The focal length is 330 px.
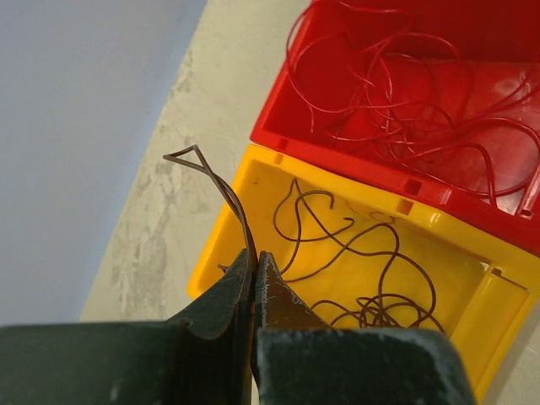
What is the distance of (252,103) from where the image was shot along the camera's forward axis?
0.365m

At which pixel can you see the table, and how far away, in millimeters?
[160,219], 436 millimeters

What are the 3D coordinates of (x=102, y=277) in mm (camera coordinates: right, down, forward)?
(-271, 113, 512)

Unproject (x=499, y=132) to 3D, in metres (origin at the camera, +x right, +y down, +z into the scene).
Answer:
(0.138, -0.044, 0.199)

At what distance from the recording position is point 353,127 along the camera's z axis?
26.6 cm

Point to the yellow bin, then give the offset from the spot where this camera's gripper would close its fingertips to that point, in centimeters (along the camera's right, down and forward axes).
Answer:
(337, 181), offset (4.2, -3.7, 2.9)

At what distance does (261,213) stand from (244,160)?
42 millimetres

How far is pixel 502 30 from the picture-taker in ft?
0.596

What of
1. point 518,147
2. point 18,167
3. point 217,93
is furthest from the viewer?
point 18,167

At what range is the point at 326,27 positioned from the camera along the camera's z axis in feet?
0.736

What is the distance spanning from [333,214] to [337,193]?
0.082 metres

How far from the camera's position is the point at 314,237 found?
0.875 ft

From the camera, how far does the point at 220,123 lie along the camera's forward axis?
0.397m

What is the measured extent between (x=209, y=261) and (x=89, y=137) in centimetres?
36.9

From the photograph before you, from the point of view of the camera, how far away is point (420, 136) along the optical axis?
0.230 metres

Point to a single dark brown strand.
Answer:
[220,187]

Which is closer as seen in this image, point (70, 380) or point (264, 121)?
point (70, 380)

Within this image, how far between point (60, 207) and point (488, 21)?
554mm

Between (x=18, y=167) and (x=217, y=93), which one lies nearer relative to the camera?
(x=217, y=93)

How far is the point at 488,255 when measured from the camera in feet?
0.476

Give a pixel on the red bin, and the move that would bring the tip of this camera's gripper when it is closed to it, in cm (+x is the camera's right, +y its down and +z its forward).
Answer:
(337, 157), offset (4.2, -5.1, 3.2)
